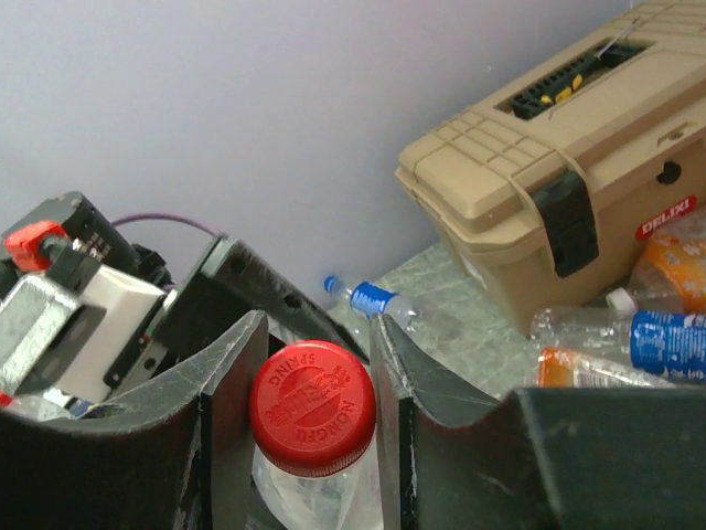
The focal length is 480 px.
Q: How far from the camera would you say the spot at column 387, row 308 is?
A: Roughly 66.4 cm
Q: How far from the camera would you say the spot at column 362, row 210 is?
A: Roughly 77.2 cm
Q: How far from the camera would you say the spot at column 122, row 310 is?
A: Roughly 19.7 cm
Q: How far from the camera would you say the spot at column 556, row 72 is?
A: Roughly 58.7 cm
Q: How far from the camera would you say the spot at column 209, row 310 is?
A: Roughly 22.2 cm
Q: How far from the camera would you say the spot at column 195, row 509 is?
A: Roughly 7.4 cm
